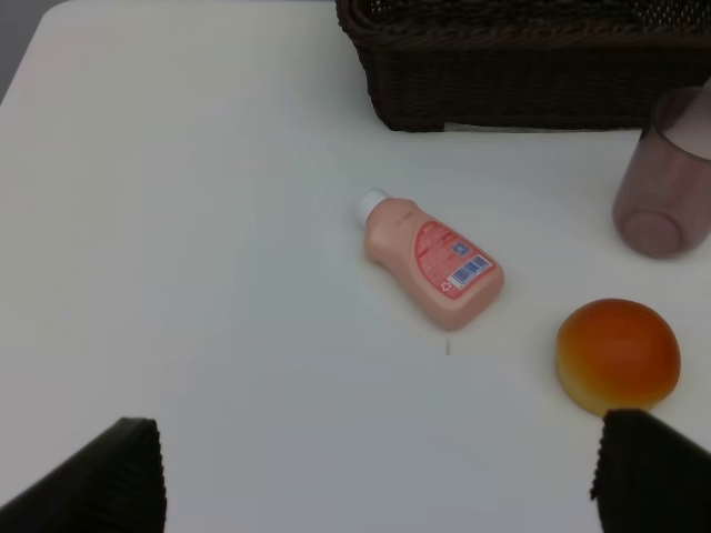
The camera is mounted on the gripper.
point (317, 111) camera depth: 54.6 cm
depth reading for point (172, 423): 38.8 cm
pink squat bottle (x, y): (433, 258)
